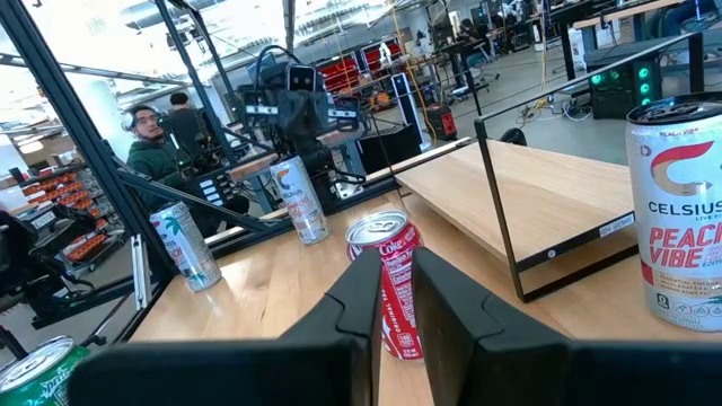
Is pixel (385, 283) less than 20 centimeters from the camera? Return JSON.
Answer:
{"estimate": false}
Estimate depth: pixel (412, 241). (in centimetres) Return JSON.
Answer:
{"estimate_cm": 29.0}
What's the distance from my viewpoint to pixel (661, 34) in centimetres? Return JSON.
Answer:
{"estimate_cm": 314.2}
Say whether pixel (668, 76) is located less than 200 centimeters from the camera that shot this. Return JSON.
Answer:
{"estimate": false}
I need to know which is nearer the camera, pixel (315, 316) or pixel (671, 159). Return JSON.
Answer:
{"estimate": "pixel (315, 316)"}
